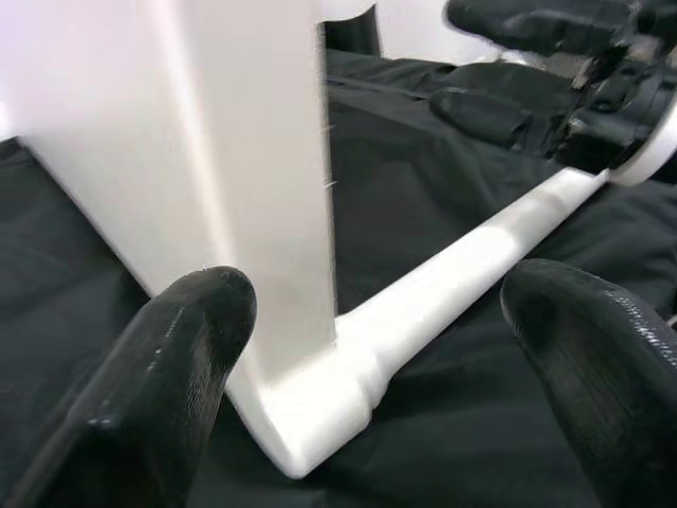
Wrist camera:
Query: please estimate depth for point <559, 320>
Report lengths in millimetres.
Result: I'd say 79 millimetres.
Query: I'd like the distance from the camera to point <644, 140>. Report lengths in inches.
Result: Somewhere near 7.7 inches.
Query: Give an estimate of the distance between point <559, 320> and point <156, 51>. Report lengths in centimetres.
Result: Somewhere around 10.2 centimetres.
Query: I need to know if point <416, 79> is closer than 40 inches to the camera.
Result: yes
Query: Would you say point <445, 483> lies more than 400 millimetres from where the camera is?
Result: no
